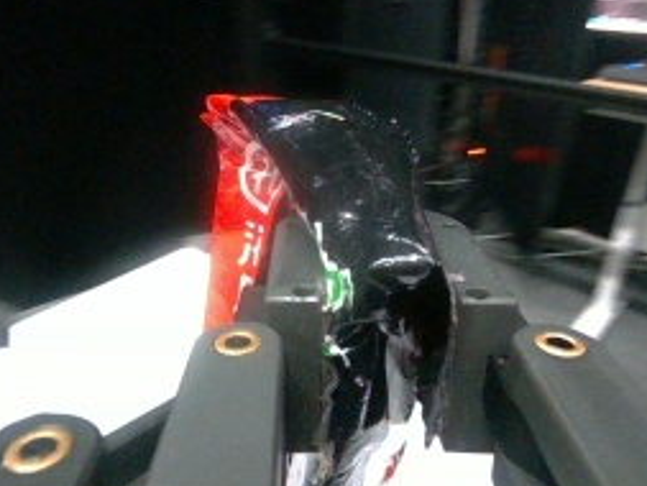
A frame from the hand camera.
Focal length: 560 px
[request] Is the crumpled packet at (351, 282) further back in the scene than the point at (522, 190)?
[reply] no
[request] Is the point at (638, 47) further back in the scene than the point at (415, 282)?
[reply] yes
[request] Is the point at (231, 1) further back in the scene than the point at (259, 141)?
[reply] yes
[request] Is the point at (315, 333) further back in the scene than the point at (154, 361)?
[reply] no
[request] Give me the direct distance from the crumpled packet at (351, 282) to the point at (638, 47).
[reply] 170.3 centimetres
